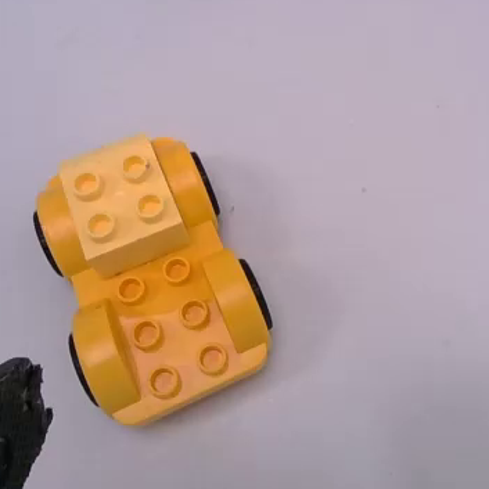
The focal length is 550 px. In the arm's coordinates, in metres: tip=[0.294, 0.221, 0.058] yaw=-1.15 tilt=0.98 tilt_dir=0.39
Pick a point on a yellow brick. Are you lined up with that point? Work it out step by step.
Yellow brick: pixel (123, 208)
Going straight down, the gripper lands at: (294, 441)
Gap right in the picture ≈ -0.056 m
Gap up in the picture ≈ 0.065 m
Picture right, in the arm's axes = (cos(yaw), sin(yaw)) = (cos(-1.15), sin(-1.15)) = (0.408, -0.913)
Picture up, in the arm's axes = (-sin(yaw), cos(yaw)) = (0.913, 0.408)
Move = gap right × picture right + gap up × picture up = -0.056 × (0.408, -0.913) + 0.065 × (0.913, 0.408) = (0.036, 0.078) m
Target = tip + move = (0.294, 0.221) + (0.036, 0.078) = (0.330, 0.299) m
Distance to move = √(0.036² + 0.078²) = 0.086 m
Lined up (within 0.02 m)? 0.086 ≥ 0.02, so no
